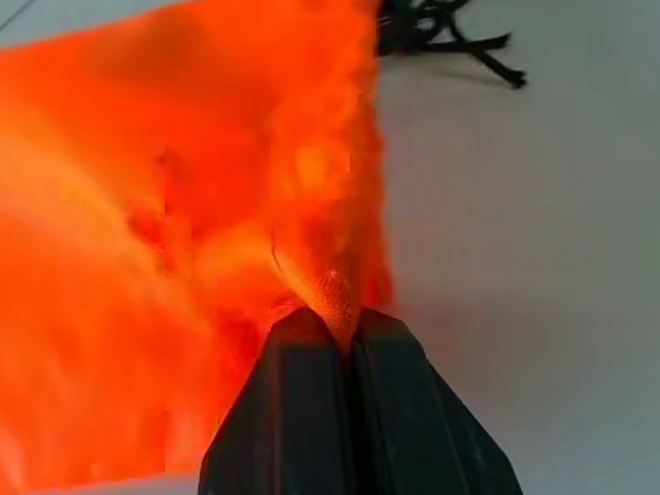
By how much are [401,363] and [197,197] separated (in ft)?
0.220

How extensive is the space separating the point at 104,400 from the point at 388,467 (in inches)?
3.49

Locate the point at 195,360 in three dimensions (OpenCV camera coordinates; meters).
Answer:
(-0.025, 0.021, 0.120)

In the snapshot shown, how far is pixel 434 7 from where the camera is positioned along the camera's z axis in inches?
7.63

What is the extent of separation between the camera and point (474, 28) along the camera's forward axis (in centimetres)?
19.2

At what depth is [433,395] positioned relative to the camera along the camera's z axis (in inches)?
2.81

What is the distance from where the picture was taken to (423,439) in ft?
0.217

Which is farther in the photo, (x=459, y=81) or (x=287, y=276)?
(x=459, y=81)

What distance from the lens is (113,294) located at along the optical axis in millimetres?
137

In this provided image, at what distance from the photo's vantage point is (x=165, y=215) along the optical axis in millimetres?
128

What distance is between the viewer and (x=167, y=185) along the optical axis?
13.1 centimetres

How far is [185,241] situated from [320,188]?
35 mm

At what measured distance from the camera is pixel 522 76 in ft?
0.571

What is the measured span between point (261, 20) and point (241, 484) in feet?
0.406

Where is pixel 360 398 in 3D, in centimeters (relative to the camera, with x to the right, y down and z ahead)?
(0.3, 1.7, 7.2)

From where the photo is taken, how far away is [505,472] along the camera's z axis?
65mm

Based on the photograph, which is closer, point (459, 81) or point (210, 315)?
point (210, 315)

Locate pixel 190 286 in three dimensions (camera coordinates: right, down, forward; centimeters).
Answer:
(-2.6, 0.7, 12.0)

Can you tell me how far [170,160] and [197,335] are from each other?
0.039 metres
